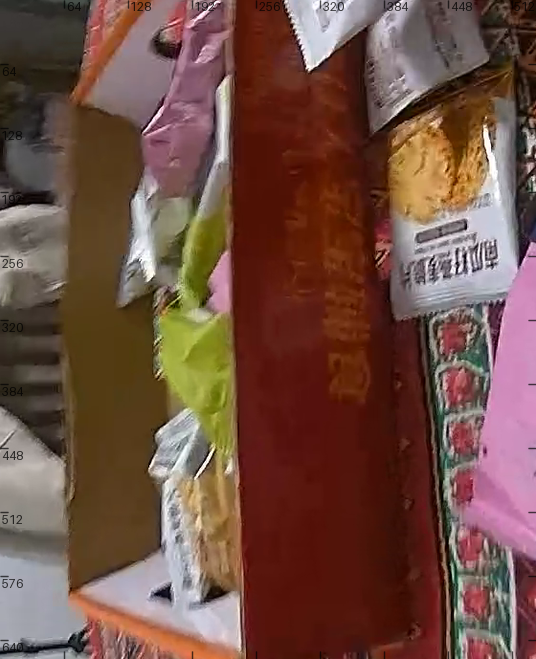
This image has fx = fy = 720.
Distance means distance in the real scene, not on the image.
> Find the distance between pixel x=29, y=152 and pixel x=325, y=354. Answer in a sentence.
My estimate is 383.7 centimeters.
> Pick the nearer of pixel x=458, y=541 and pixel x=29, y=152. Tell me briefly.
Going with pixel x=458, y=541.
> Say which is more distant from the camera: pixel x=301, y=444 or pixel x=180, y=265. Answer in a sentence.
The more distant is pixel x=180, y=265.
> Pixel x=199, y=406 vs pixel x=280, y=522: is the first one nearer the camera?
No.
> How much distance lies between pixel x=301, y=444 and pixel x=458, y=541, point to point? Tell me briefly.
Roughly 6.2 centimeters.
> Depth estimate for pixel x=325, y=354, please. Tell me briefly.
Roughly 24.2 centimeters.
